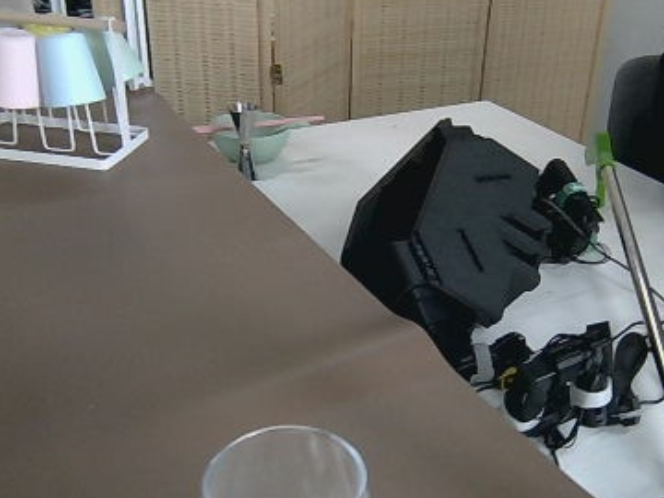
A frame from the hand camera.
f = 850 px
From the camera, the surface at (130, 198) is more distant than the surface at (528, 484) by 17.8 inches.
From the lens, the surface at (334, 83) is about 89.4 inches away.
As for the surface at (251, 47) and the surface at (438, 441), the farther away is the surface at (251, 47).
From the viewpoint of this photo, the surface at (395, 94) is 94.6 inches away.
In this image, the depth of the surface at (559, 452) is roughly 30.9 inches.
